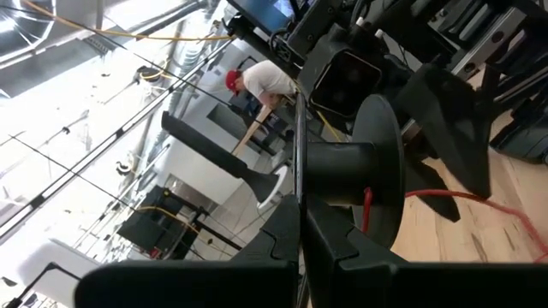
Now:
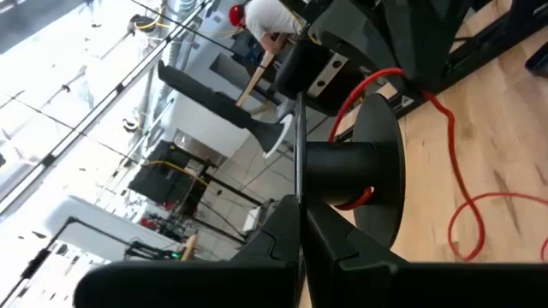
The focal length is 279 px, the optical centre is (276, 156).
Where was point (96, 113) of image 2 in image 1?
[93, 155]
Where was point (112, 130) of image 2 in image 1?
[106, 172]
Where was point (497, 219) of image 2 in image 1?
hidden
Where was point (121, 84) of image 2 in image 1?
[121, 129]
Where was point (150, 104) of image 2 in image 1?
[145, 148]
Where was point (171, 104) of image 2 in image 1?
[167, 149]
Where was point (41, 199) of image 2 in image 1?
[20, 242]
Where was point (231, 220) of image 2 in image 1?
hidden
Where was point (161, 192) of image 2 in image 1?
[150, 239]
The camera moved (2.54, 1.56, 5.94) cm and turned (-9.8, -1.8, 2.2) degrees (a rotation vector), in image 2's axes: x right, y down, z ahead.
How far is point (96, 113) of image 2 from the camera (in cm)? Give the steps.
Same point in image 1: (93, 155)
Lens distortion: small
Corrected for the turn = (93, 155) rotated by (9.8, 1.8, -2.2) degrees = (102, 114)
Disparity in x = 102 - 96 = 6 px, too small to triangulate
Estimated depth ≈ 338.6 cm
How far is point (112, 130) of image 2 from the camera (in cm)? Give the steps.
Same point in image 1: (106, 172)
Lens distortion: small
Corrected for the turn = (106, 172) rotated by (9.8, 1.8, -2.2) degrees = (117, 131)
Disparity in x = 117 - 112 = 5 px, too small to triangulate
Estimated depth ≈ 429.3 cm
